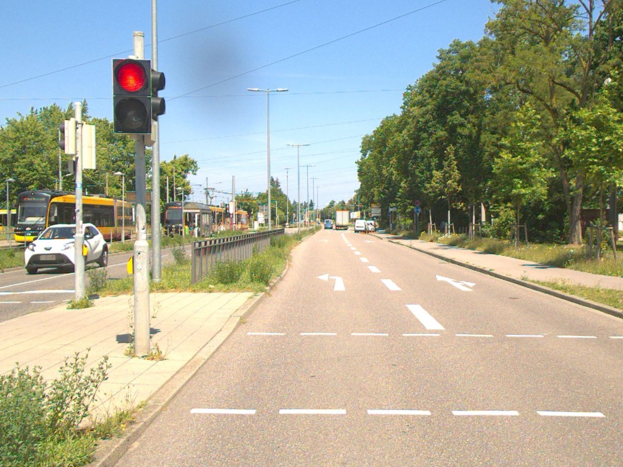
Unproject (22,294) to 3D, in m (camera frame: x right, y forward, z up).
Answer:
(-6.35, 16.37, -1.28)

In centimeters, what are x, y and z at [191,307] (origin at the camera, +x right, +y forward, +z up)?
(-196, 1201, -115)

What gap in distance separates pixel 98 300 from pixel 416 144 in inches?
2051

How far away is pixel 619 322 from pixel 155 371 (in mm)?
7312

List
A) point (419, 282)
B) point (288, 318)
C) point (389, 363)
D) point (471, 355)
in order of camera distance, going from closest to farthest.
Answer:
1. point (389, 363)
2. point (471, 355)
3. point (288, 318)
4. point (419, 282)

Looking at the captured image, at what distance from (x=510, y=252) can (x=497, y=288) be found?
1345 cm

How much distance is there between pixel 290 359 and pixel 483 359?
2123mm

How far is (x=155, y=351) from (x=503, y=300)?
8225mm

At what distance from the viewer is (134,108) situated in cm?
761

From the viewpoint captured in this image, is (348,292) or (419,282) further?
(419,282)

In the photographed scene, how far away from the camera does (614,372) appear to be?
7.36 m

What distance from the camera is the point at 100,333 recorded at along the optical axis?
930 centimetres

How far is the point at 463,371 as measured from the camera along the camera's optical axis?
291 inches

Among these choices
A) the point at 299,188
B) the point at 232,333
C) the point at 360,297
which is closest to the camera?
the point at 232,333

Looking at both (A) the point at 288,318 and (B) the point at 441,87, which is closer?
(A) the point at 288,318

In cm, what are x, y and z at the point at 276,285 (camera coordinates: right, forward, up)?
(-81, 1696, -114)

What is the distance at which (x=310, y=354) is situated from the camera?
8.30 m

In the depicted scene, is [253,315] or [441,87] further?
[441,87]

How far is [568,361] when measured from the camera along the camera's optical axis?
7.87 meters

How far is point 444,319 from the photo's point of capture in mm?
11185

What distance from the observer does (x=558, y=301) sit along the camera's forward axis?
13.9 metres

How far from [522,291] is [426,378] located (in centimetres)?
944

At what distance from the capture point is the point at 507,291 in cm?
1597
